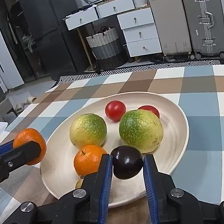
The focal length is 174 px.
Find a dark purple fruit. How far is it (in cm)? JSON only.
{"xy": [126, 162], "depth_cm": 12.4}
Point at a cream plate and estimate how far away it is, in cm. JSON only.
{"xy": [178, 131], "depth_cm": 21.0}
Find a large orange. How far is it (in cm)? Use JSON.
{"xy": [29, 135], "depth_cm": 16.5}
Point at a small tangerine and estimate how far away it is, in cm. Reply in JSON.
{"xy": [88, 159], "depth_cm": 18.2}
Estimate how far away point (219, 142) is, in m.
0.191
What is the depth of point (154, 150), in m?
0.210
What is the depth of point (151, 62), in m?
1.818
